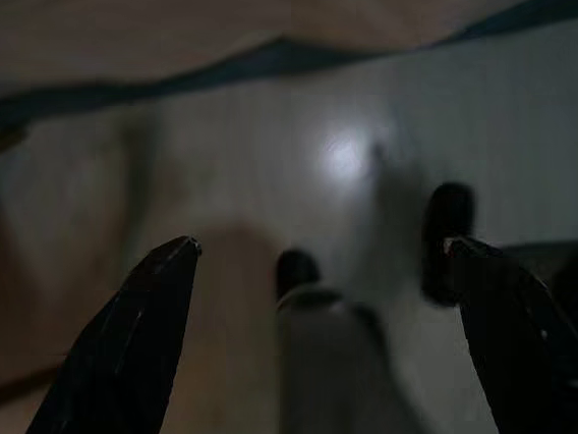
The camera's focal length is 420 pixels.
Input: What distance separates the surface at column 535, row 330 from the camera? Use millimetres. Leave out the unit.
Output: 72
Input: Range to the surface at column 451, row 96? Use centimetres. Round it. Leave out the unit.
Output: 62
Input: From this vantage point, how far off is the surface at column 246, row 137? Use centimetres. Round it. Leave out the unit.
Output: 61
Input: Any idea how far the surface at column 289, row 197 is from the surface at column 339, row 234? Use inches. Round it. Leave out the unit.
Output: 4
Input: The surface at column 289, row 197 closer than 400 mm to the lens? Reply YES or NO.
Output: NO
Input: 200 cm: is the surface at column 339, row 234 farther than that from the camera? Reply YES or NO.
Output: NO
